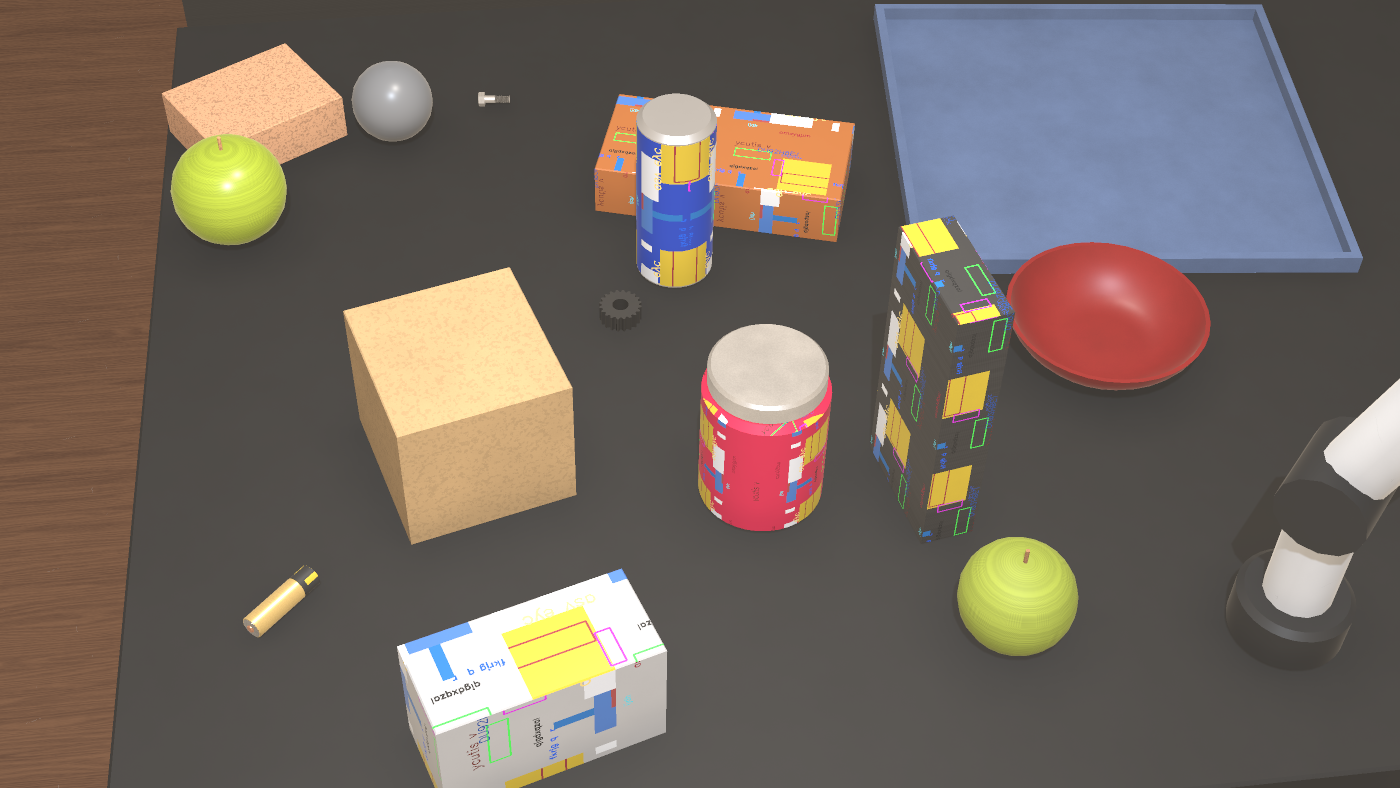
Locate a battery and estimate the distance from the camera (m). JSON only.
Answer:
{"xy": [281, 601], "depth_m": 1.120}

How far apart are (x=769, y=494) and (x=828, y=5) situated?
22.42 inches

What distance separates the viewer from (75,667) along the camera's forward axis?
7.036 ft

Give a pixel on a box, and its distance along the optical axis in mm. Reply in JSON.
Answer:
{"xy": [462, 403], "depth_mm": 1116}

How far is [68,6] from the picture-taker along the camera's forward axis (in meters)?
3.01

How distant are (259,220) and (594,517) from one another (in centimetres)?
33.6

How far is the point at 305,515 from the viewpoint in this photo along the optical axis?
118.3 cm

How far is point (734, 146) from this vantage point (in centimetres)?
137.7

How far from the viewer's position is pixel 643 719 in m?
1.06

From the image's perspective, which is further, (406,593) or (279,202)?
(279,202)

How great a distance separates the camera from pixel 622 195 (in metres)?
1.37

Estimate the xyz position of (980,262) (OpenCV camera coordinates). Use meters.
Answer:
(0.158, -0.074, 1.075)

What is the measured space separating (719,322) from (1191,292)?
1.050ft

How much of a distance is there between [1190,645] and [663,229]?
0.44 meters

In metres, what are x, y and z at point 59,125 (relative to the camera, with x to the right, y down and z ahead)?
(-0.940, -0.394, 2.806)

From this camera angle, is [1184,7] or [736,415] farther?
[1184,7]

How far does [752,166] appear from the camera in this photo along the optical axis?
1.36m

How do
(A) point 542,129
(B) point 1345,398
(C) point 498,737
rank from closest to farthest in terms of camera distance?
1. (C) point 498,737
2. (B) point 1345,398
3. (A) point 542,129

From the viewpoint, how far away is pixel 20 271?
2589 millimetres
